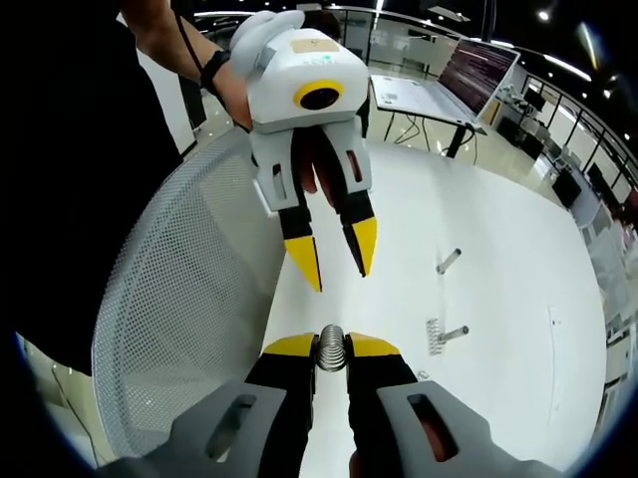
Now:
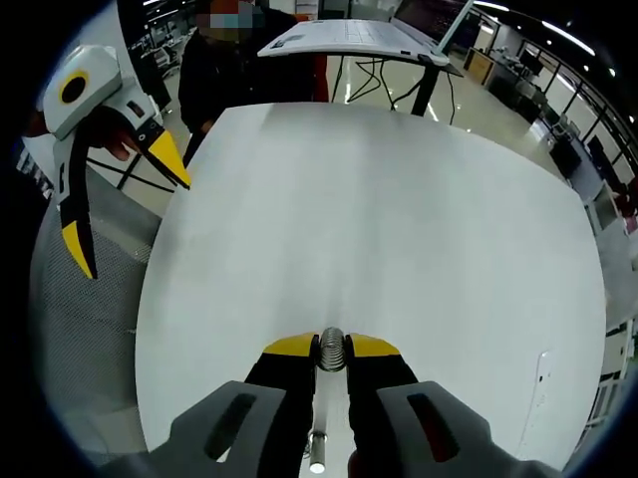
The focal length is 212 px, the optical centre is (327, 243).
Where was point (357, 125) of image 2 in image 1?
[426, 165]
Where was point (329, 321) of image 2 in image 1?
[440, 264]
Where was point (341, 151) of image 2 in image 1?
[422, 179]
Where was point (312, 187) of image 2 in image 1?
[414, 197]
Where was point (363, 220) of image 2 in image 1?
[444, 217]
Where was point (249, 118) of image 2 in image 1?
hidden
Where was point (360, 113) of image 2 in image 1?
[425, 156]
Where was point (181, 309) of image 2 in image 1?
[341, 258]
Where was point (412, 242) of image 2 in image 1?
[469, 231]
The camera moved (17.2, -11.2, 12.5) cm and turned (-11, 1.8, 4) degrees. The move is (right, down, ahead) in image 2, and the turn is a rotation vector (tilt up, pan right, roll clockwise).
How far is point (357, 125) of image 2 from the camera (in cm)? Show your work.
Match in image 1: (426, 165)
Lens distortion: too large to triangulate
Depth by eye ~ 30.8 cm
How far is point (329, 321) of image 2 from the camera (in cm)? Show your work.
Match in image 1: (440, 264)
Lens distortion: too large to triangulate
Depth by eye ~ 19.1 cm
